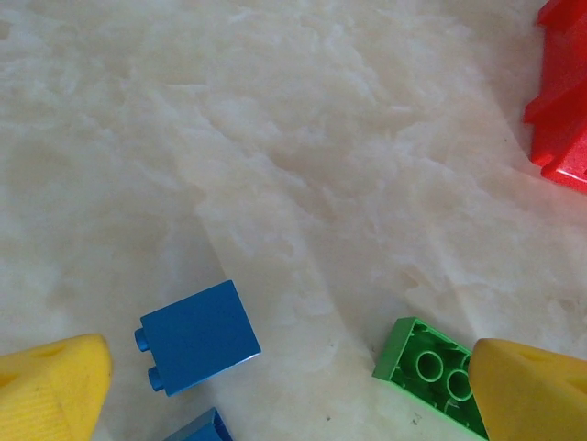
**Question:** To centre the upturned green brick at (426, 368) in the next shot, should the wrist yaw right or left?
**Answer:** Right

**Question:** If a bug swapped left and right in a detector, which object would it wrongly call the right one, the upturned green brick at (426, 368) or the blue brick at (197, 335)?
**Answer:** The blue brick

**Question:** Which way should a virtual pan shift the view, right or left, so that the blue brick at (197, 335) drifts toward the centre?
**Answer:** Left

